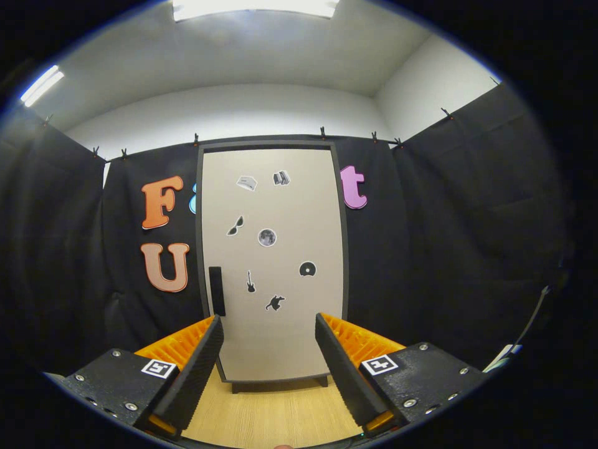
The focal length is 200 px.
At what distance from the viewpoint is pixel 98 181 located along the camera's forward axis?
75.0 centimetres

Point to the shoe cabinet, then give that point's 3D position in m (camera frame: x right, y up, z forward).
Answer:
(273, 262), at (-0.062, -0.108, 0.499)

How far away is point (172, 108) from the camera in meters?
1.245

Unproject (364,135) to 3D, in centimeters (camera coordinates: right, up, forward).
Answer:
(60.9, 91.1, 160.6)

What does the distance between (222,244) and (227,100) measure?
1633 mm

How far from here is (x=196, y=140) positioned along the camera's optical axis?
1.028 m

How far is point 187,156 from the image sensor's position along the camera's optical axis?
100.5cm

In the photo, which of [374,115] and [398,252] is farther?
[374,115]

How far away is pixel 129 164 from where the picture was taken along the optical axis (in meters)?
0.894

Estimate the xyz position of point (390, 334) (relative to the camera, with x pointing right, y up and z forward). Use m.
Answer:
(0.627, -0.789, 1.039)

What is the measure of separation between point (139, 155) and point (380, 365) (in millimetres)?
1458

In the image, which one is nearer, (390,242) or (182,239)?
(182,239)

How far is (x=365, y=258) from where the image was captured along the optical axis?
1.099 meters

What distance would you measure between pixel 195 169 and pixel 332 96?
159.0cm

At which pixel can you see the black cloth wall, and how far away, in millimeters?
[426, 249], 1017 millimeters

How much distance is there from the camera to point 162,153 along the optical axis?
3.182 ft

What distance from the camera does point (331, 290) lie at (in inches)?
20.06

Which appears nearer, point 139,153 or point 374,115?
point 139,153

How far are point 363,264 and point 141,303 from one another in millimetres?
1287

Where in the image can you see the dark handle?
[217, 291]
